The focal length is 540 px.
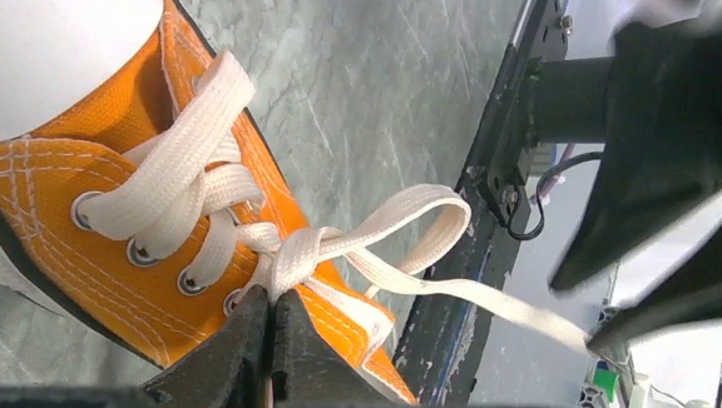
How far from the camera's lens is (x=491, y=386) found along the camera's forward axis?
0.45 metres

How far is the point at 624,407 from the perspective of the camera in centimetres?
92.2

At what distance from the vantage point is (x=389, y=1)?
28.6 centimetres

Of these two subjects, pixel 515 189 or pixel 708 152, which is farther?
pixel 515 189

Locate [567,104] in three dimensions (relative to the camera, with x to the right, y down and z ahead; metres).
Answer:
(0.147, -0.071, 0.413)

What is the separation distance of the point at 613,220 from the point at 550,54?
1.005ft

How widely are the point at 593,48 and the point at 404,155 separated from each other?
1.325ft

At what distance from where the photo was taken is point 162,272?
12.9 centimetres

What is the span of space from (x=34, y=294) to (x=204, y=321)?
43 millimetres

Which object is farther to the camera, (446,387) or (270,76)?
(446,387)

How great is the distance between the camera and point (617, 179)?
196mm

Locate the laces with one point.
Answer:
(401, 222)

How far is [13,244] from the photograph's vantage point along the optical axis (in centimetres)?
10.8

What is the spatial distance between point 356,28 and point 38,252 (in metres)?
0.19

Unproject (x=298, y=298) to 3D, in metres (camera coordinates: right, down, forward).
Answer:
(-0.015, 0.023, 0.132)

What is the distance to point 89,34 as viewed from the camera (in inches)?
4.35

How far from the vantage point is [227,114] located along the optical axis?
12.8 centimetres

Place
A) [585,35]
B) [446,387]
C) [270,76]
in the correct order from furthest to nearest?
[585,35], [446,387], [270,76]
